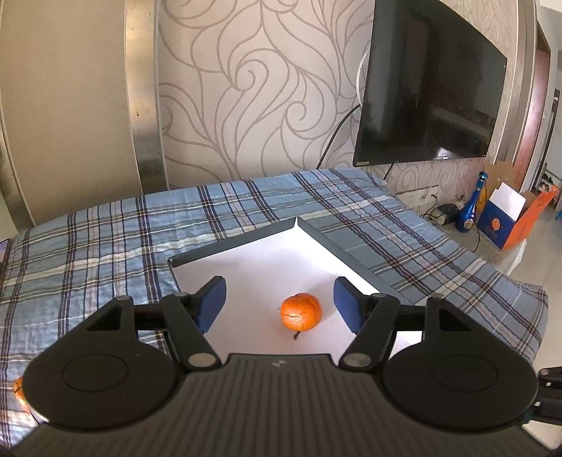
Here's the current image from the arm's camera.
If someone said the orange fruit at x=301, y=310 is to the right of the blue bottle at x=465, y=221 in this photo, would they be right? No
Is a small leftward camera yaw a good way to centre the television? No
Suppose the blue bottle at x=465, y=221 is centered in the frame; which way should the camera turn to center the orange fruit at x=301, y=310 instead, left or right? Left
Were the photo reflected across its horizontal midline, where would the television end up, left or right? Right
